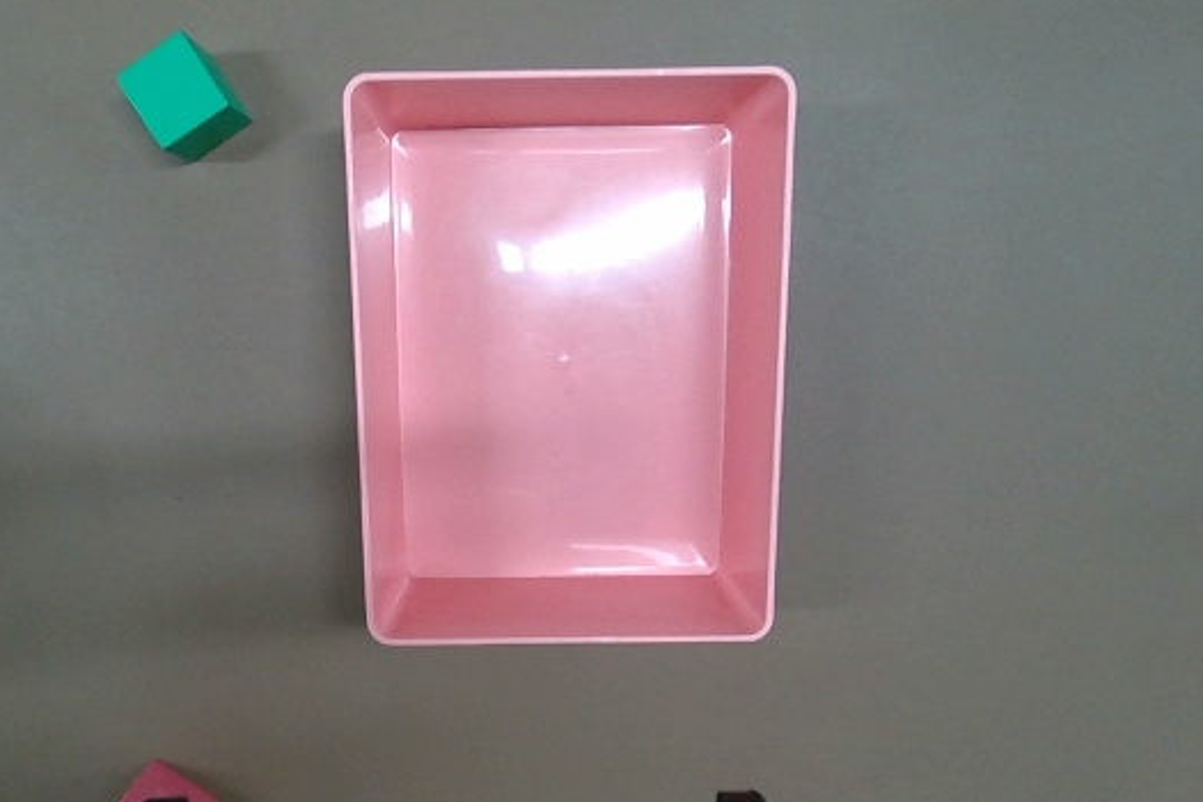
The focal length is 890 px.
- Can you estimate how wide the green cube at (175, 88) actually is, in cm? A rough figure will do.
- 5 cm
- How far is the pink cube at (159, 782) to the pink bin at (571, 232)?
[1] 84 cm
[2] 253 cm
[3] 48 cm
[4] 146 cm
- 3
- Guess how far the pink cube at (159, 782) is from the lens.
[1] 64 cm
[2] 121 cm
- 1
- Estimate depth: the green cube at (175, 88).
[1] 51 cm
[2] 29 cm
- 1
